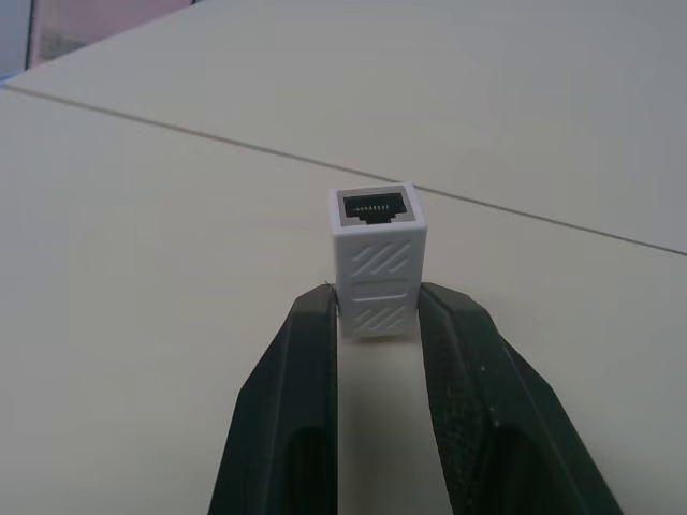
Camera-to-white coupler range? No need to be exact. Spell it out.
Nine centimetres

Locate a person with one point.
Not in this picture

Quick check: how far is point [448, 464] from point [245, 410]? No need to be exact. Spell it out.
Four centimetres

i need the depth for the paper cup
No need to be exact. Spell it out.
Not in view

